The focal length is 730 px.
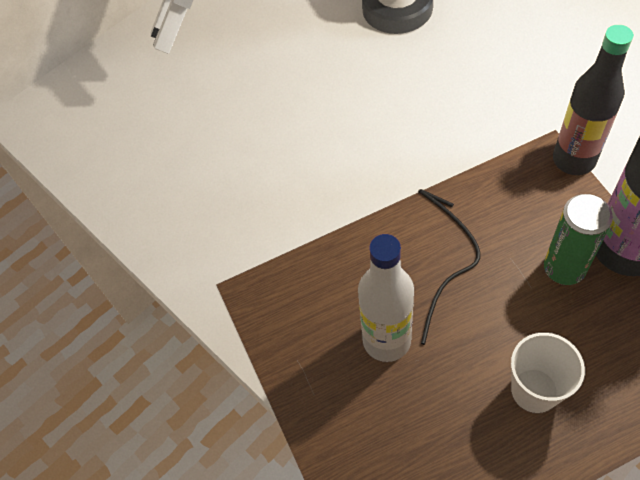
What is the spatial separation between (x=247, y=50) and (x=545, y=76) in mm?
464

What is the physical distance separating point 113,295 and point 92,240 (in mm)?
215

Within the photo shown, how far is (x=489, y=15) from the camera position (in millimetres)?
1160

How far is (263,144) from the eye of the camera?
3.509 ft

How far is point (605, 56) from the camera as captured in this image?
82.8cm

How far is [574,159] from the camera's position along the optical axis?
96.8cm

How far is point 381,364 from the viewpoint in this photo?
0.884 m

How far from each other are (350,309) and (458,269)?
15.0 centimetres

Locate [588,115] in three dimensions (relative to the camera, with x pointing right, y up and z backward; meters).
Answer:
(0.329, 0.153, -0.892)

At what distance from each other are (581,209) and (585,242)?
0.123ft

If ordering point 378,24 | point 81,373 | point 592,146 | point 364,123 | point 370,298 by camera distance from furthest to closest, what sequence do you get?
point 81,373 > point 378,24 > point 364,123 > point 592,146 > point 370,298

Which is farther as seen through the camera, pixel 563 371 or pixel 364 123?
pixel 364 123

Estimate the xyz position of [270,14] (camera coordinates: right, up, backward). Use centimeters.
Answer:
(-8.2, 37.3, -120.4)

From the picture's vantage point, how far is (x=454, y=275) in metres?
0.930

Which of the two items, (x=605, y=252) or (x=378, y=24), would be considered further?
(x=378, y=24)

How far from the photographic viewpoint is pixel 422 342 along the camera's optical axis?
0.888 m

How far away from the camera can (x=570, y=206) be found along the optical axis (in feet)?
2.682

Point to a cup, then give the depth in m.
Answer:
(545, 371), 0.854 m
